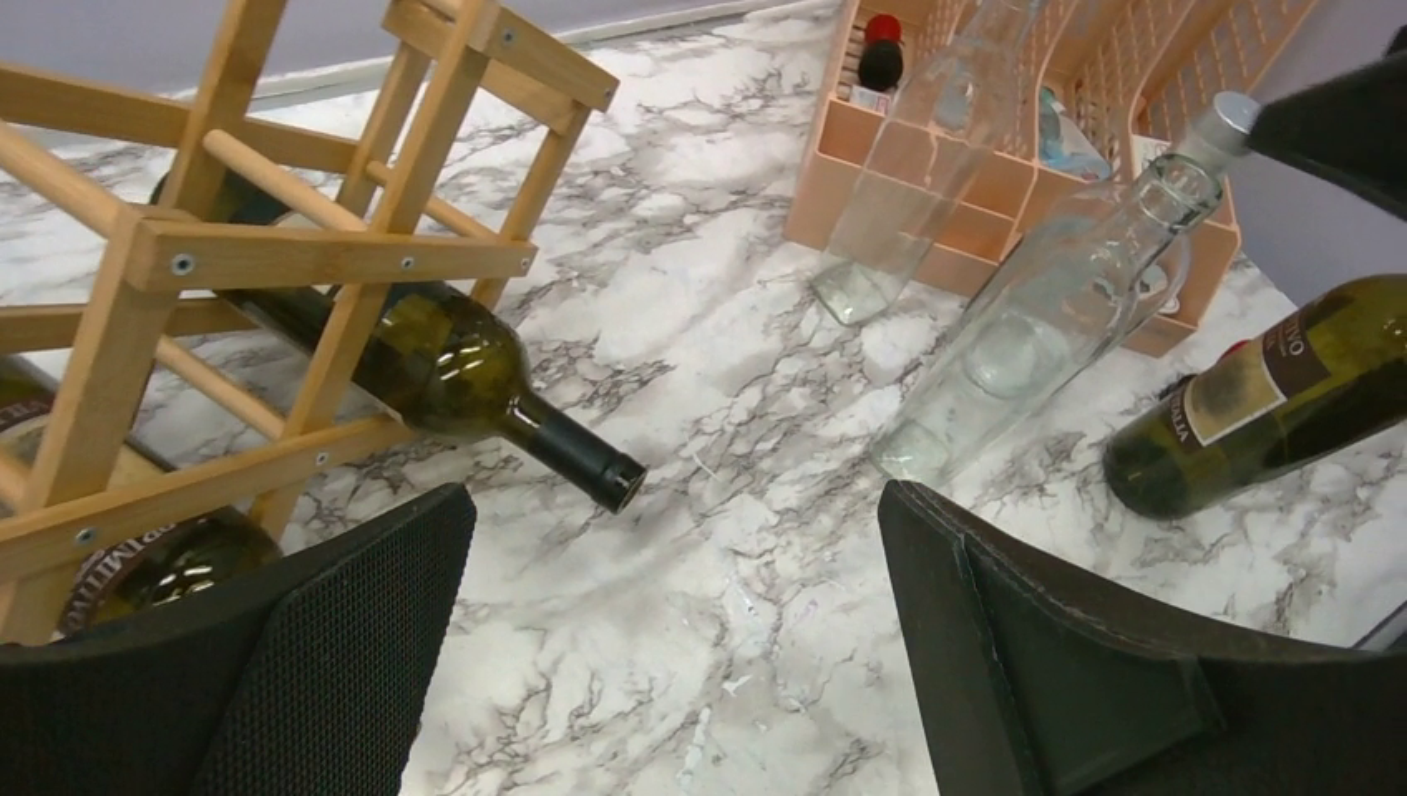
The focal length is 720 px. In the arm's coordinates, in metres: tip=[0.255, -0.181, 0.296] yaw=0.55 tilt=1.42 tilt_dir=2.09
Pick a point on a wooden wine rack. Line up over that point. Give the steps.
Wooden wine rack: pixel (173, 252)
Going straight down, the gripper lands at: (602, 709)
Error right in the image ≈ -0.146 m
Error up in the image ≈ 0.089 m
Image right, in the arm's axes = (cos(yaw), sin(yaw)) = (cos(0.55), sin(0.55)) = (0.853, 0.523)
Image up, in the arm's axes = (-sin(yaw), cos(yaw)) = (-0.523, 0.853)
Move = error right · image right + error up · image up = -0.146 · (0.853, 0.523) + 0.089 · (-0.523, 0.853) = (-0.171, 0.000) m
Target = tip + move = (0.255, -0.181) + (-0.171, 0.000) = (0.084, -0.181) m
Length of the move = √((-0.171)² + 0.000²) = 0.171 m
Lined up already (within 0.02 m)? 0.171 ≥ 0.02, so no
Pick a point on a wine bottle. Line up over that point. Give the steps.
Wine bottle: pixel (193, 554)
Going straight down, the gripper lands at: (602, 709)
Error right in the image ≈ -0.176 m
Error up in the image ≈ 0.040 m
Image right, in the arm's axes = (cos(yaw), sin(yaw)) = (cos(0.55), sin(0.55)) = (0.853, 0.523)
Image up, in the arm's axes = (-sin(yaw), cos(yaw)) = (-0.523, 0.853)
Move = error right · image right + error up · image up = -0.176 · (0.853, 0.523) + 0.040 · (-0.523, 0.853) = (-0.171, -0.058) m
Target = tip + move = (0.255, -0.181) + (-0.171, -0.058) = (0.084, -0.239) m
Length of the move = √((-0.171)² + (-0.058)²) = 0.181 m
Lined up already (within 0.02 m)? 0.181 ≥ 0.02, so no
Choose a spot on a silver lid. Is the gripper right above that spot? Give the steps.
Silver lid: pixel (1213, 140)
Going straight down, the gripper lands at: (602, 709)
Error right in the image ≈ 0.268 m
Error up in the image ≈ 0.230 m
Image right, in the arm's axes = (cos(yaw), sin(yaw)) = (cos(0.55), sin(0.55)) = (0.853, 0.523)
Image up, in the arm's axes = (-sin(yaw), cos(yaw)) = (-0.523, 0.853)
Move = error right · image right + error up · image up = 0.268 · (0.853, 0.523) + 0.230 · (-0.523, 0.853) = (0.108, 0.336) m
Target = tip + move = (0.255, -0.181) + (0.108, 0.336) = (0.363, 0.155) m
Length of the move = √(0.108² + 0.336²) = 0.353 m
Lined up (within 0.02 m)? 0.353 ≥ 0.02, so no
